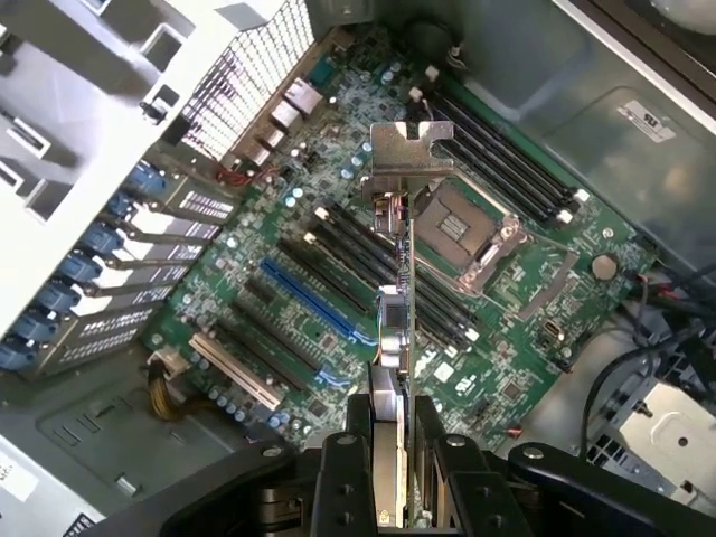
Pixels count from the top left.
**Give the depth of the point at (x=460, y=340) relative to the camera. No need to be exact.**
34 cm

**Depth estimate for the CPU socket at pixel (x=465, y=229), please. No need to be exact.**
35 cm

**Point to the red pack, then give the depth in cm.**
not found

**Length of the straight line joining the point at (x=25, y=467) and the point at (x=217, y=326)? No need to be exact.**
15 cm

